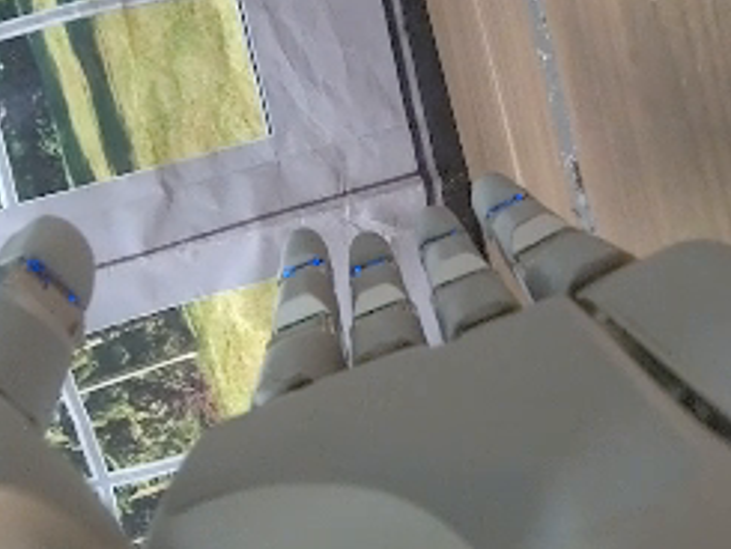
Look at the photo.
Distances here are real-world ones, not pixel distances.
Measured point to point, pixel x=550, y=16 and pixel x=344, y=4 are 292 millimeters apart.
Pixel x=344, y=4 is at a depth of 505 millimeters.
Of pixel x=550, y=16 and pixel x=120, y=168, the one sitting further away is pixel x=120, y=168.
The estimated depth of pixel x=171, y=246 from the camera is 513 millimeters.
